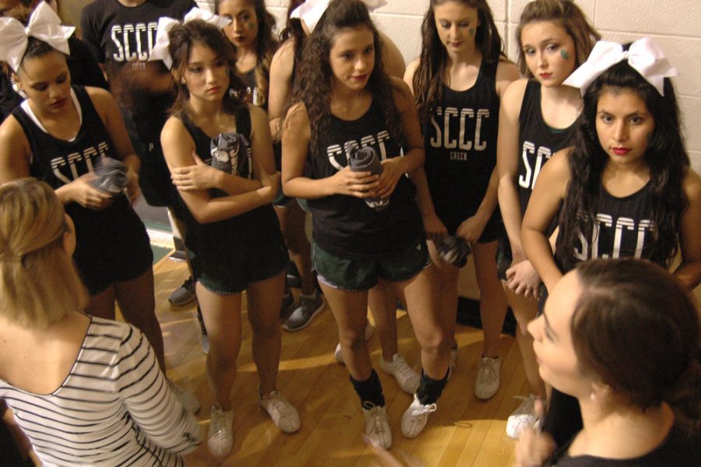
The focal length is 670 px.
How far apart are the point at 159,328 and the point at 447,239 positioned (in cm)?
119

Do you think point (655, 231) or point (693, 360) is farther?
point (655, 231)

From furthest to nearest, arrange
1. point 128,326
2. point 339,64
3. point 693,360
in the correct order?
point 339,64 → point 128,326 → point 693,360

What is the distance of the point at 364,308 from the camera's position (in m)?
2.33

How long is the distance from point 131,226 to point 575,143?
1.49 meters

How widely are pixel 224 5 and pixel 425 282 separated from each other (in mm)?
1336

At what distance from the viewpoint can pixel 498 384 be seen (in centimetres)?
276

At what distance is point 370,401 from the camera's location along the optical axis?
2.55 metres

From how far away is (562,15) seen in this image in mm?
1960

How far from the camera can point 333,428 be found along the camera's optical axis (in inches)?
105

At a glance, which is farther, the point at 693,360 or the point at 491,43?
the point at 491,43

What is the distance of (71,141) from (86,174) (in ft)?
0.42

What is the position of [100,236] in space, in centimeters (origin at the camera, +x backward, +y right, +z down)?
(-227, -85, 1)

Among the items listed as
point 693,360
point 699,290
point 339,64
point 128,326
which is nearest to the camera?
point 693,360

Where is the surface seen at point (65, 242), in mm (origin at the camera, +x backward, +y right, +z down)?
(-1565, -668, 21)

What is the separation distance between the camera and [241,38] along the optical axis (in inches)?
104

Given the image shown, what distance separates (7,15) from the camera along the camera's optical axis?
8.01 ft

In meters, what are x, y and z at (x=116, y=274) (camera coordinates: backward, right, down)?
(-2.34, -0.82, 0.14)

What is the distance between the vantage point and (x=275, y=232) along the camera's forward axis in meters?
2.33

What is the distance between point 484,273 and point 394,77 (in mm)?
847

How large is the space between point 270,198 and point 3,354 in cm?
99

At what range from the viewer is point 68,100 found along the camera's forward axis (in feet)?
7.25

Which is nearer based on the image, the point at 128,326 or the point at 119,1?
the point at 128,326
